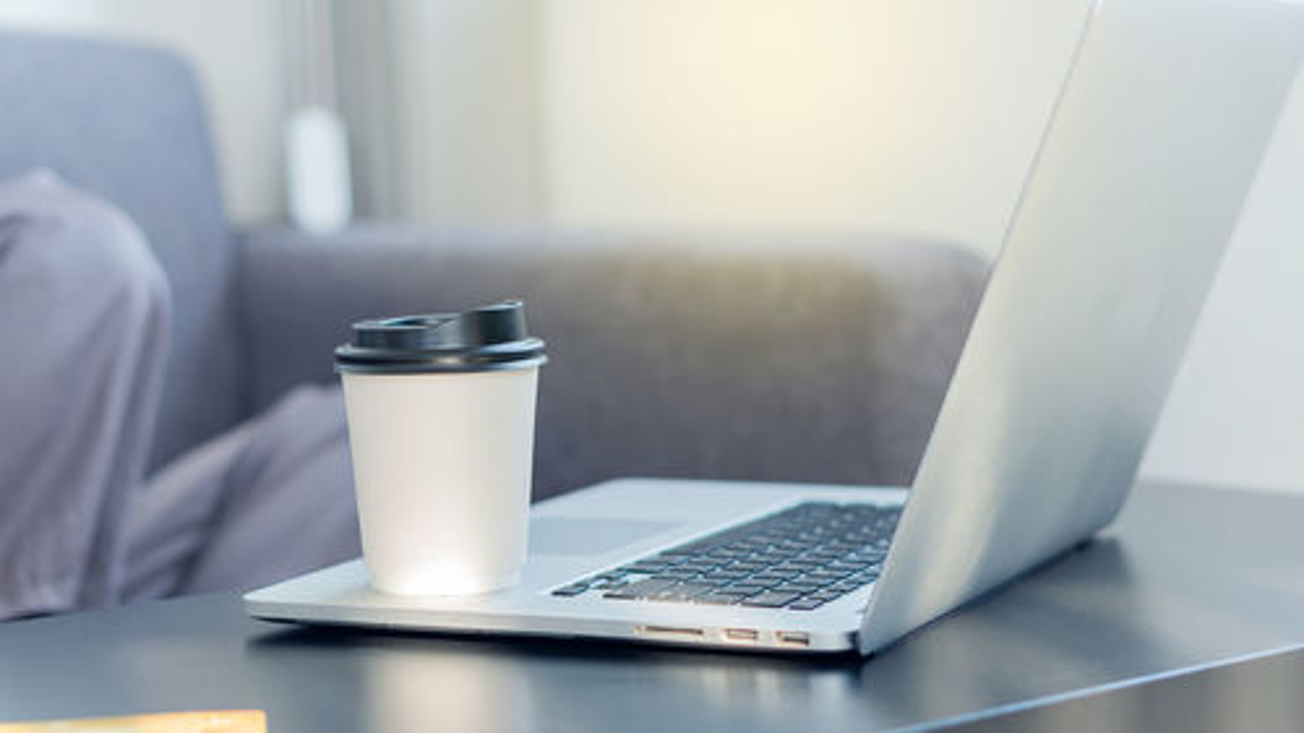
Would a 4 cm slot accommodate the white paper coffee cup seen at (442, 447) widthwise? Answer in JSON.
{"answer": false}
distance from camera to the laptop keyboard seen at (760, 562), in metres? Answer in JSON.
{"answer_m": 1.119}
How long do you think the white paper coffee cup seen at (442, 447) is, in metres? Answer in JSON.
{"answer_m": 0.109}
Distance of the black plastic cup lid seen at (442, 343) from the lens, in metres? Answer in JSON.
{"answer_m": 1.049}
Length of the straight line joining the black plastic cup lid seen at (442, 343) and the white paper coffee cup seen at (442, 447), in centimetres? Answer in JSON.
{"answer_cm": 4.1}
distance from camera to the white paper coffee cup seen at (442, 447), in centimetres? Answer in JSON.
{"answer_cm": 105.2}
